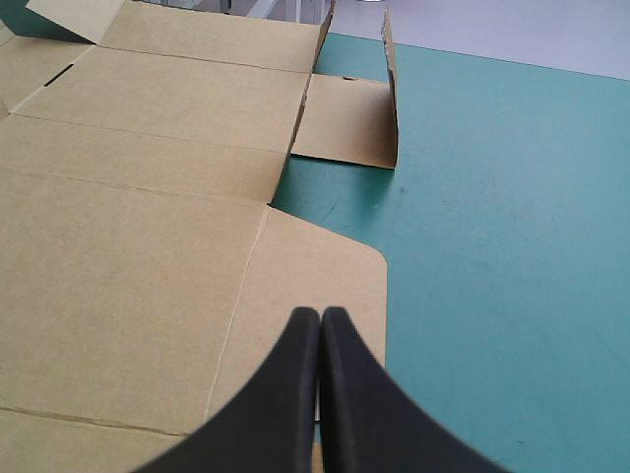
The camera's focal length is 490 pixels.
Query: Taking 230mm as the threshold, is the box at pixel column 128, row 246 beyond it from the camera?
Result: yes
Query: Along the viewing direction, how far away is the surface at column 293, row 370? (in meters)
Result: 0.088m
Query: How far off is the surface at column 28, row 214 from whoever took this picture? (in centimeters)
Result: 37.6cm
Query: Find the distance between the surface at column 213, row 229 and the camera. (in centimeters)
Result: 38.1cm
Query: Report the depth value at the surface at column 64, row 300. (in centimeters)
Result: 31.9cm
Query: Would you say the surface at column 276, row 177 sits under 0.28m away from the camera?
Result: no
